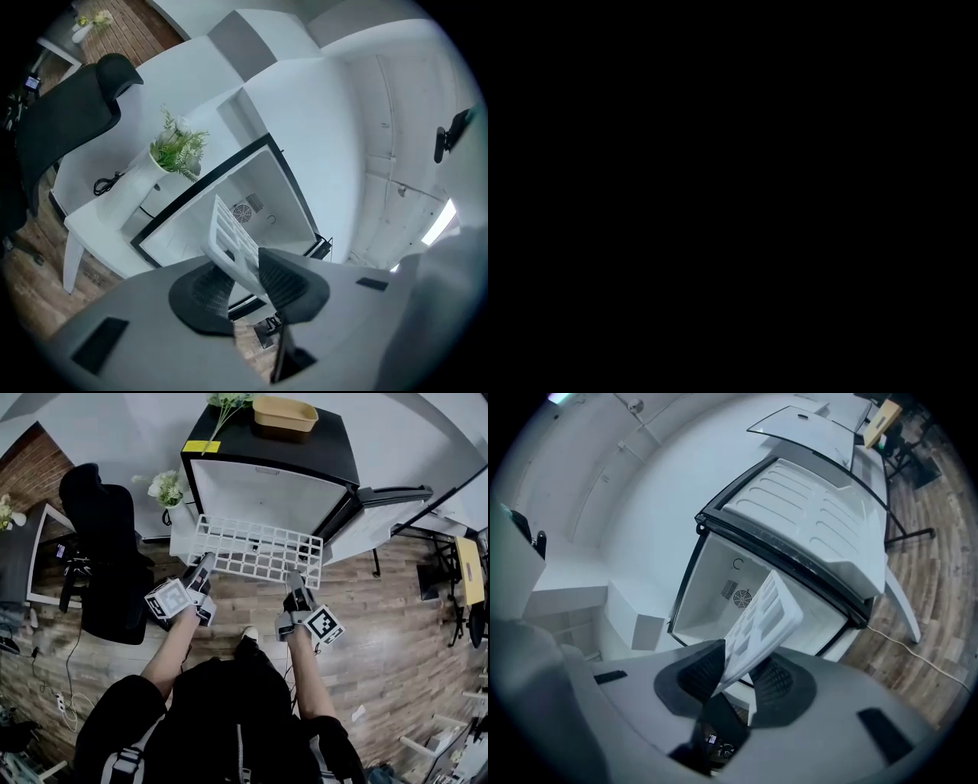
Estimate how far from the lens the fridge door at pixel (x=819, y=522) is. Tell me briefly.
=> Looks like 0.204 m.
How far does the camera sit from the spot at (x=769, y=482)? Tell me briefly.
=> About 0.229 m.
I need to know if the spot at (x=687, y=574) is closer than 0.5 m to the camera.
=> Yes.
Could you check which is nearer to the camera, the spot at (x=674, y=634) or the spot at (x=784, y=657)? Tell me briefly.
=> the spot at (x=784, y=657)
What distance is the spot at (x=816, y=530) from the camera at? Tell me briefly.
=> About 0.200 m.
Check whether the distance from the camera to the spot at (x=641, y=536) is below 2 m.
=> Yes.
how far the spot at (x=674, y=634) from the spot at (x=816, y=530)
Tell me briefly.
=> Looks like 0.527 m.
